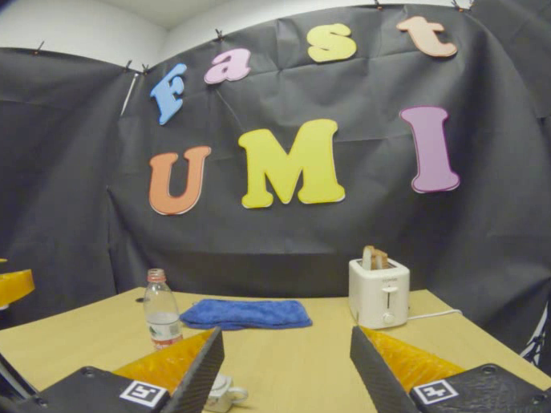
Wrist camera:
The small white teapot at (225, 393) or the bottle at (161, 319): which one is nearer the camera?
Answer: small white teapot
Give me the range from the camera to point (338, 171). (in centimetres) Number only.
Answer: 80.0
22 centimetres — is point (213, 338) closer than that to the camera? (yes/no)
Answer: Yes.
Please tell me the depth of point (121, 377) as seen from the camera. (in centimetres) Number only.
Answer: 6.6
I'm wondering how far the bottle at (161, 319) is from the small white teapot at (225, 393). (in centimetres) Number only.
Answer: 17.9
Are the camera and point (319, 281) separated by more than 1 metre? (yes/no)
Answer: No.
